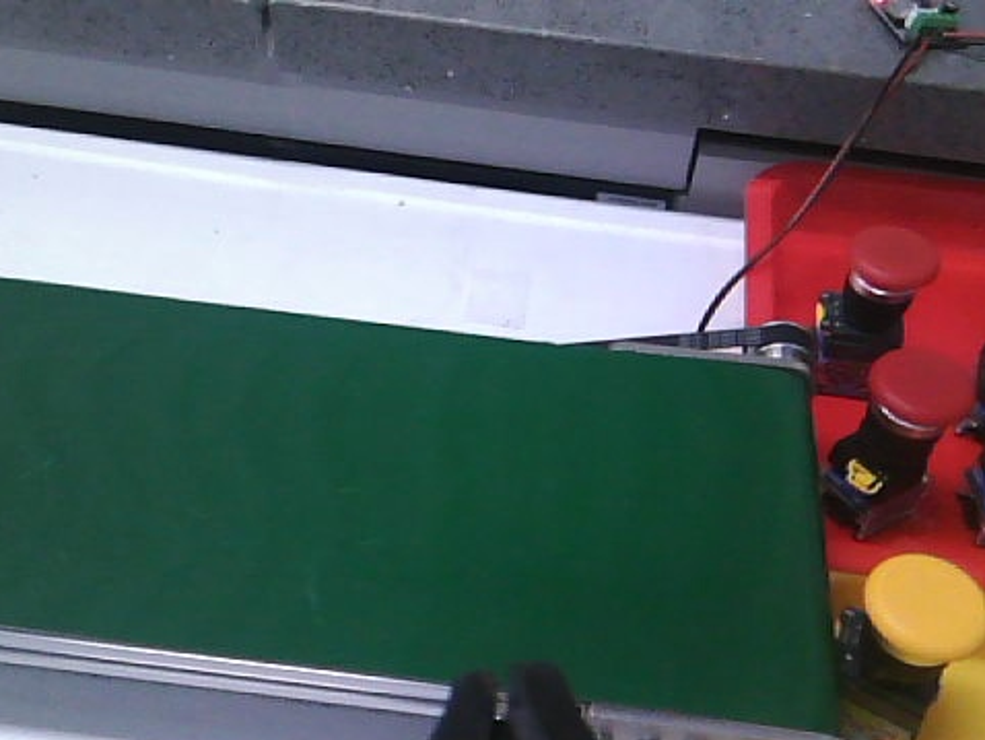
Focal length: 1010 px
Input: Counting pixel rows from the top of the image, which of the yellow button at (928, 609) or the red button at (895, 258) has the lower row index?
Output: the red button
Input: If you covered the right half of this photo with your hand, would most of the red button at (895, 258) still be visible?
Output: no
